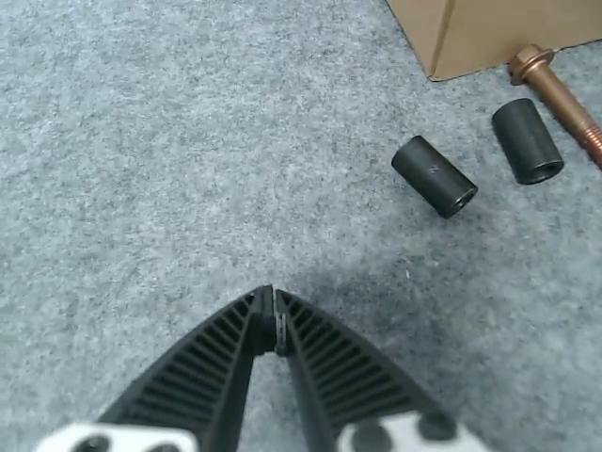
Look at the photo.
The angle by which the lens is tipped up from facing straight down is 25°.
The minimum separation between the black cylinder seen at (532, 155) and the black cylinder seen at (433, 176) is 25 mm.
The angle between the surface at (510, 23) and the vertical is 1°.
